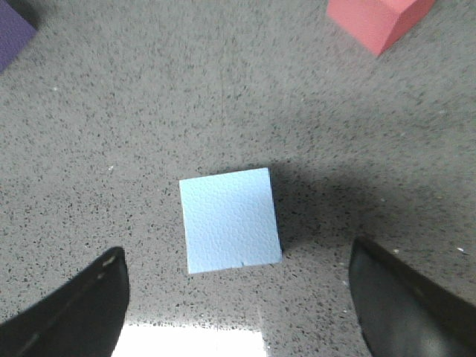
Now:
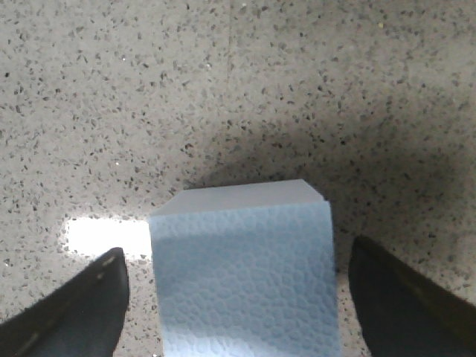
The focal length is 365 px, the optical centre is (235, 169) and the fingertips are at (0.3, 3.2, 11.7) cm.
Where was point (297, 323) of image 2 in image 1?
[255, 230]
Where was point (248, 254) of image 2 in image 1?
[229, 196]
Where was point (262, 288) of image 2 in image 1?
[237, 212]
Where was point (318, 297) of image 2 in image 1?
[265, 215]
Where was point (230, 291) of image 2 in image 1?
[220, 214]
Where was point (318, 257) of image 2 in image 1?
[264, 195]
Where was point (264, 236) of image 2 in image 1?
[237, 187]
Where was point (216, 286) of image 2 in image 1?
[213, 213]
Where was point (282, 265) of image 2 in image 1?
[246, 200]
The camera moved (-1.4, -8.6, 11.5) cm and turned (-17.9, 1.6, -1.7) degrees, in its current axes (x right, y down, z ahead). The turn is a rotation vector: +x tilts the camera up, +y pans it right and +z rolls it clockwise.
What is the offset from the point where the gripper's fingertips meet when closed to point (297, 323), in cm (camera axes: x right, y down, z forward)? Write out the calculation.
Match in image 1: (255, 230)
Lens distortion: small
Without the rotation = (255, 230) rotated by (17.9, -1.6, 1.7) degrees = (245, 115)
Shift in y = 115 - 323 = -208 px
Pixels from centre = 115 - 169 = -54 px
Depth = (focal length · move down - pixels from centre · move ahead) / shift = (365 · (-8.6) - (-54) · 11.5) / (-208) = (-3139 - (-621)) / (-208) = -2518 / (-208) = 12.1 cm
Right of the camera = (x - centre x) · depth / focal length = (297 - 235) · 12.1 / 365 = 2.1 cm
Down from the camera = (y - centre y) · depth / focal length = (323 - 169) · 12.1 / 365 = 5.1 cm
Offset = (right, down, depth) - fingertips = (2.1, 5.1, 12.1) - (0.3, 3.2, 11.7) = (1.8, 1.9, 0.4) cm
Would closing now pinch that exact spot? no
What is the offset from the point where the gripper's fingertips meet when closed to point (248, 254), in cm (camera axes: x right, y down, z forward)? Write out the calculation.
Match in image 1: (229, 196)
Lens distortion: small
Without the rotation = (229, 196) rotated by (17.9, -1.6, 1.7) degrees = (219, 80)
Shift in y = 80 - 254 = -174 px
Pixels from centre = 80 - 169 = -89 px
Depth = (focal length · move down - pixels from centre · move ahead) / shift = (365 · (-8.6) - (-89) · 11.5) / (-174) = (-3139 - (-1023.5)) / (-174) = -2115.5 / (-174) = 12.2 cm
Right of the camera = (x - centre x) · depth / focal length = (248 - 235) · 12.2 / 365 = 0.4 cm
Down from the camera = (y - centre y) · depth / focal length = (254 - 169) · 12.2 / 365 = 2.8 cm
Offset = (right, down, depth) - fingertips = (0.4, 2.8, 12.2) - (0.3, 3.2, 11.7) = (0.1, -0.4, 0.5) cm
Would closing now pinch that exact spot? maybe
